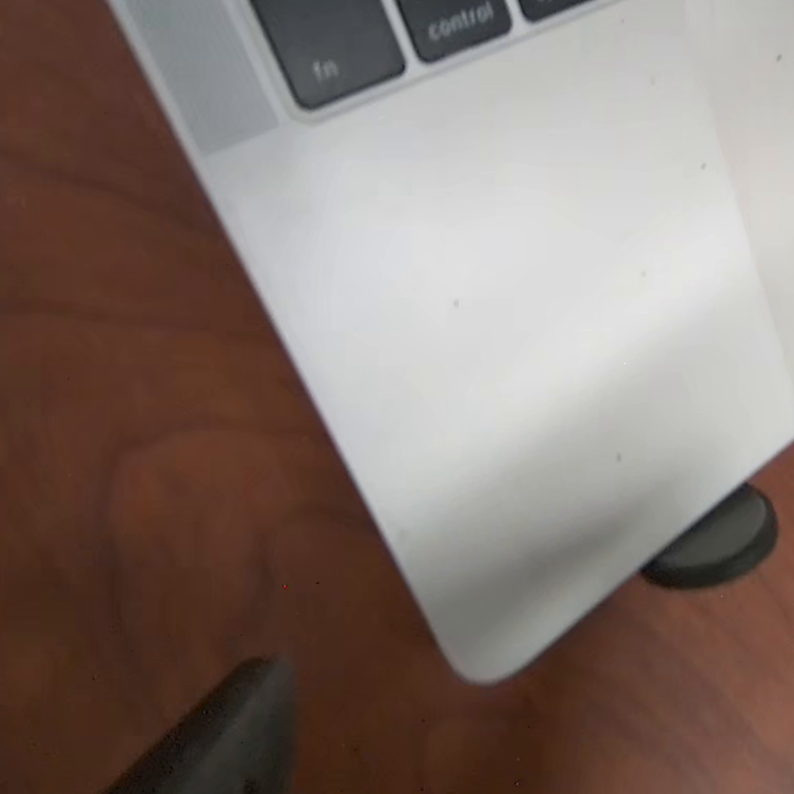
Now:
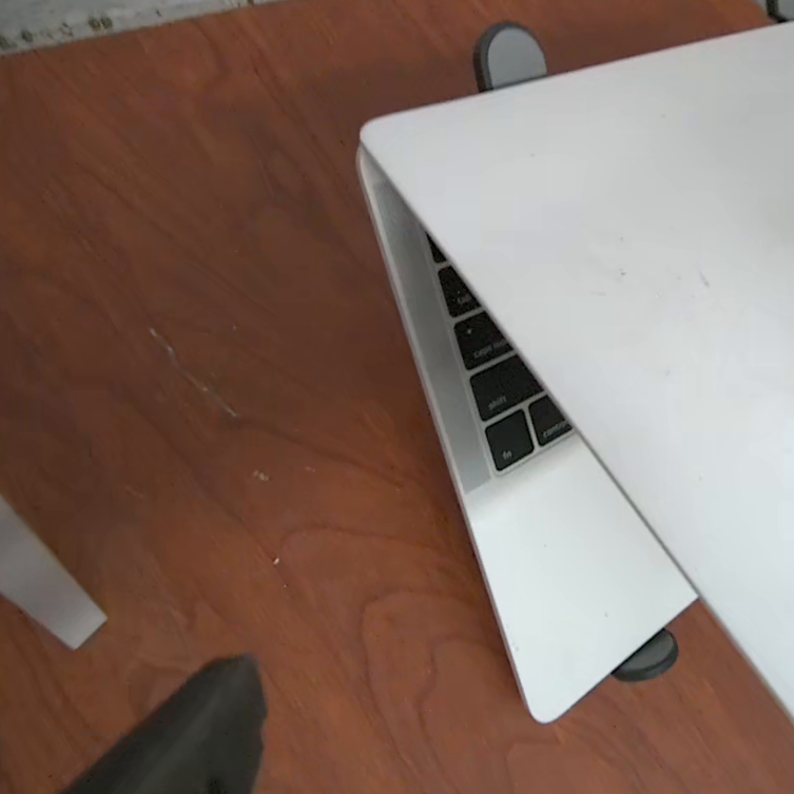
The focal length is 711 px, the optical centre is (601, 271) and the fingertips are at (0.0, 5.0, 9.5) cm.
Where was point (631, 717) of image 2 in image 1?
[685, 655]
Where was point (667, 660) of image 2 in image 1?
[759, 546]
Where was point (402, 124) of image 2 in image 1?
out of view
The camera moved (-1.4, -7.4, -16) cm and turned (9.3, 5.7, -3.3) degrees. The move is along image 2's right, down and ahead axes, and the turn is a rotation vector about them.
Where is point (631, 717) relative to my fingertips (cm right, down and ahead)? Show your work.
Match in image 1: (685, 655)
Lens distortion: small, but non-square pixels can throw off triangulation
Depth by eye: about 29.2 cm
Right of the camera: about 1.2 cm
Down from the camera: about 17.1 cm
Offset = (right, down, depth) - fingertips = (1.2, 17.1, 29.2) - (0.0, 5.0, 9.5) = (1.2, 12.1, 19.7) cm
Between the fingers? no
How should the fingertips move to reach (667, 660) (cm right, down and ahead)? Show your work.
Match in image 1: (759, 546)
Lens distortion: small, but non-square pixels can throw off triangulation
Depth by eye: about 29.4 cm
Right of the camera: about 2.8 cm
Down from the camera: about 15.1 cm
Offset = (right, down, depth) - fingertips = (2.8, 15.1, 29.4) - (0.0, 5.0, 9.5) = (2.8, 10.1, 19.9) cm
Between the fingers? no
